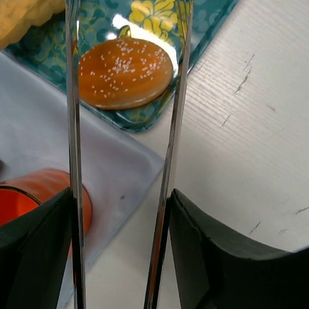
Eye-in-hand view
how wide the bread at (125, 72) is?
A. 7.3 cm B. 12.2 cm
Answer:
A.
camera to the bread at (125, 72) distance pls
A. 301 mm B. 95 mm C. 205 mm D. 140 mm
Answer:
C.
